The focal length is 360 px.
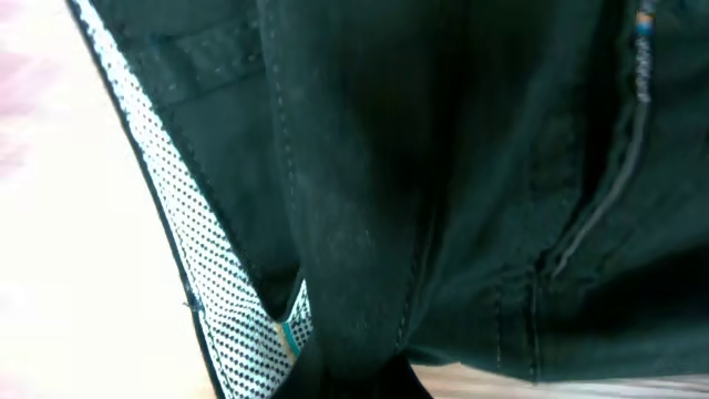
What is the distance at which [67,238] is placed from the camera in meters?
0.096

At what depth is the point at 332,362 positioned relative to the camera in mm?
68

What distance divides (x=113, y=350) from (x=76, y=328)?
0.013 m

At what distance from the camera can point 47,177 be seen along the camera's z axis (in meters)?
0.089

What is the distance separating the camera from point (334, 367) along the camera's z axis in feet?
0.220

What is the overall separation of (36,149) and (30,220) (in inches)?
0.82

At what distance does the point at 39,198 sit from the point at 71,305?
0.115 feet

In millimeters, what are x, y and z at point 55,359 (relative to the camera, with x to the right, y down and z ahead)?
(-97, 51, 115)

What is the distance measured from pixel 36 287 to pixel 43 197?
31 mm

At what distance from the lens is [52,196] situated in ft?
0.297

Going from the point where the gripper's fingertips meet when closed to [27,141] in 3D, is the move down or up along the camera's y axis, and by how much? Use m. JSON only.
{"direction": "up", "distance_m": 0.048}

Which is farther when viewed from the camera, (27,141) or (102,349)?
(102,349)

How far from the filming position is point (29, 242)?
0.315 ft

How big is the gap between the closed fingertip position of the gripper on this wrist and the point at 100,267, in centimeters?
7.3

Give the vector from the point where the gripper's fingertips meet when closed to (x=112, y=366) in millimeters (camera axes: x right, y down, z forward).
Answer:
(-79, 21, 22)

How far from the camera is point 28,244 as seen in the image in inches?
3.79

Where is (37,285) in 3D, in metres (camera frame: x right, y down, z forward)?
(-0.091, 0.024, 0.102)

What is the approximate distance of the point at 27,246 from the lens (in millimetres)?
97

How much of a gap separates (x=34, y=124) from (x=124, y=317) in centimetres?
6.0

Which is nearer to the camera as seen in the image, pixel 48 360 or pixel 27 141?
pixel 27 141

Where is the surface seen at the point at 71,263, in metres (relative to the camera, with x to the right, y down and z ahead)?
(-0.080, 0.018, 0.100)

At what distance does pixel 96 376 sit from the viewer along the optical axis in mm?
119
